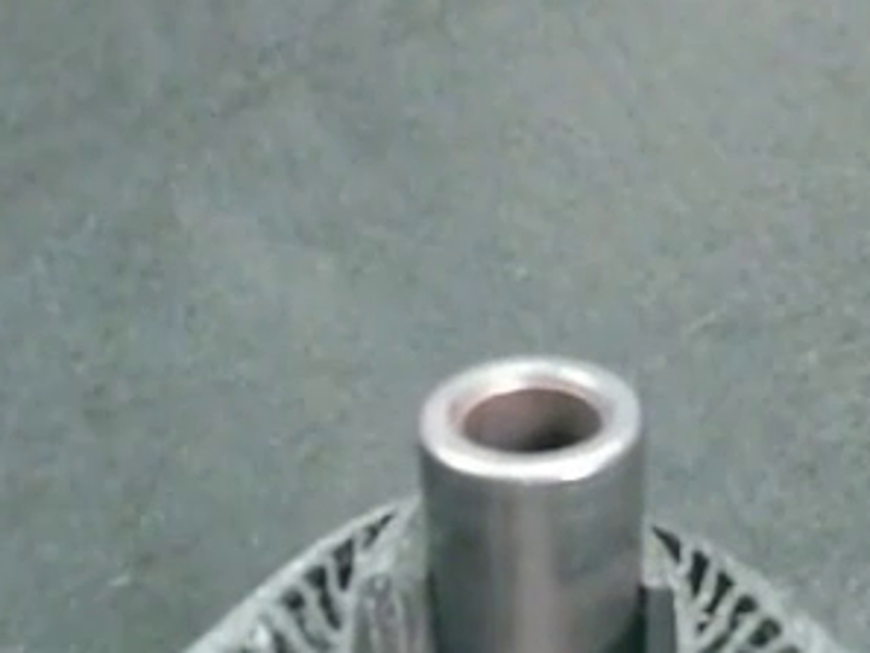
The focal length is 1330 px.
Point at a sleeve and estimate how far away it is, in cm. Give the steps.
Pixel: (531, 587)
Edge pixels: (429, 589), (641, 563)
Size in pixels = sqrt((641 - 429)**2 + (589 - 563)**2) = 214 px
Actual size ~ 1.9 cm
Depth = focal length * actual size / size in pixels = 1330 * 1.9 / 214 = 11.8 cm
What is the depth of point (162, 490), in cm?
18.7
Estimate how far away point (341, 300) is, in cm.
20.2
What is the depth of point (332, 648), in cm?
10.6
